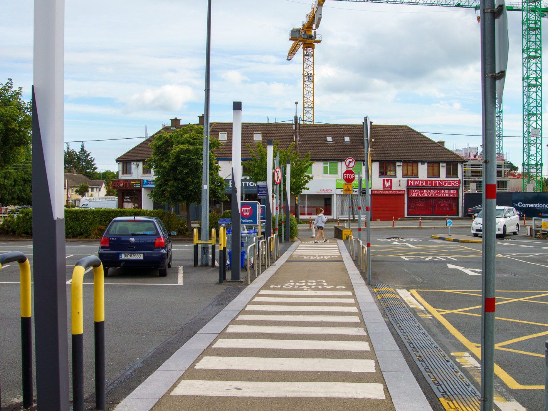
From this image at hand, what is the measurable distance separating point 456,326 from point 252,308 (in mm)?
3209

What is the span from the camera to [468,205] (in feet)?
173

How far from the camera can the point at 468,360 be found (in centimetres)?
597

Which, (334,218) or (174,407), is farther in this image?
(334,218)

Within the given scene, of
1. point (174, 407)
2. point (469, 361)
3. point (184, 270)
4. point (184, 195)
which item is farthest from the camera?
point (184, 195)

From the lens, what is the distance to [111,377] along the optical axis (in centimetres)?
526

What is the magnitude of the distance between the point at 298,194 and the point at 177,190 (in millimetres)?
12026

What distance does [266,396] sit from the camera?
466 centimetres

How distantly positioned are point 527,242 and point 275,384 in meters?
23.7

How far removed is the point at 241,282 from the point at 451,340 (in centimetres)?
566

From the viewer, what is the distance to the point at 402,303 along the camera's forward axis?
9.54 meters

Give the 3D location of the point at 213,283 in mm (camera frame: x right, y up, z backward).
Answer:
(-1338, -1735, -11812)

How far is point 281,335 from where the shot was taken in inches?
273

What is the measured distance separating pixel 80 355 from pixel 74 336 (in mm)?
139

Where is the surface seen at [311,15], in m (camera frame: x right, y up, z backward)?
(5.02, 25.43, -71.12)

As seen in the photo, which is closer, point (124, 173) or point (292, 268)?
point (292, 268)

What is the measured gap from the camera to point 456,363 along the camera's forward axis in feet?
19.2

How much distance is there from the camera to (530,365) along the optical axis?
5785mm

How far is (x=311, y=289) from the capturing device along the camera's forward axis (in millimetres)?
10961

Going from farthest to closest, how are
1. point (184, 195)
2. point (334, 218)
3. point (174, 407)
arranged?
point (334, 218), point (184, 195), point (174, 407)

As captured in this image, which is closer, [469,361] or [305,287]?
[469,361]

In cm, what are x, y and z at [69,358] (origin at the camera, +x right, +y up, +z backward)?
(-229, -171, -595)

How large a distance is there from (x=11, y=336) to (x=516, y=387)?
5891 mm
